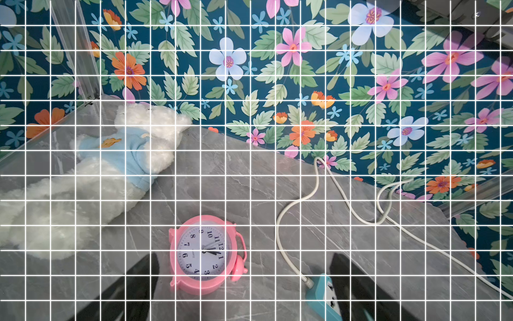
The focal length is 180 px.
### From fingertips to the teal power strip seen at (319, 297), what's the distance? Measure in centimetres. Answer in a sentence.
From the fingertips, the distance to the teal power strip seen at (319, 297) comes to 28.1 centimeters.

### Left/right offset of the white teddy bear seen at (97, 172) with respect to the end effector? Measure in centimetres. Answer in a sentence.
The off-center distance of the white teddy bear seen at (97, 172) from the gripper centerline is 21.4 centimeters to the left.

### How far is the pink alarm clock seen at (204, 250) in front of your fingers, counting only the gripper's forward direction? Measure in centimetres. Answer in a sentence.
The axial distance from the jaws to the pink alarm clock seen at (204, 250) is 12.8 centimeters.

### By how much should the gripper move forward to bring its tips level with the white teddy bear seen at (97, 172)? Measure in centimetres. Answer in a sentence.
Counting only the direction the gripper points, the white teddy bear seen at (97, 172) is ahead of the jaw tips by 15.9 centimeters.

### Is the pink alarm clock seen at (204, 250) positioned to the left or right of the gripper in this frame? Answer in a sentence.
The pink alarm clock seen at (204, 250) lies to the gripper's left.

